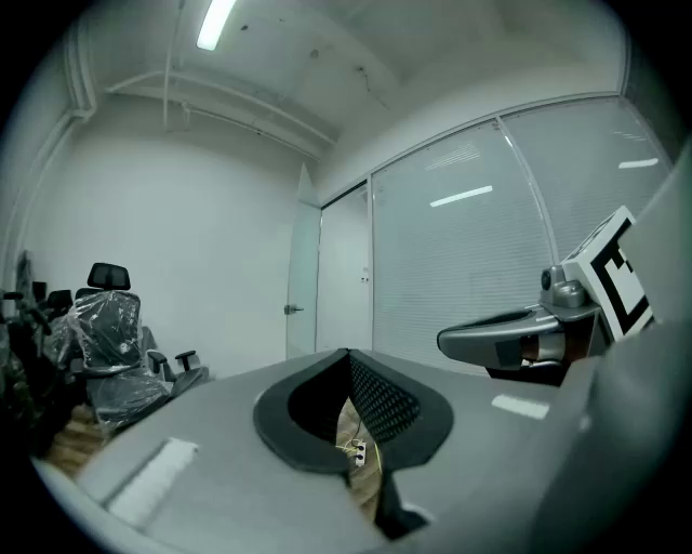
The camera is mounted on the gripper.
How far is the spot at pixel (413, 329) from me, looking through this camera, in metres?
1.02m.
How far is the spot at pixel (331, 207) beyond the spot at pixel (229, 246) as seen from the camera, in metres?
0.46m.
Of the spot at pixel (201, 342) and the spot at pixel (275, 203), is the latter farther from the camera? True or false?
True.
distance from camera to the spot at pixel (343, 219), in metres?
1.81m.
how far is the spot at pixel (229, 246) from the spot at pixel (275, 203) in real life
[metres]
0.80m.
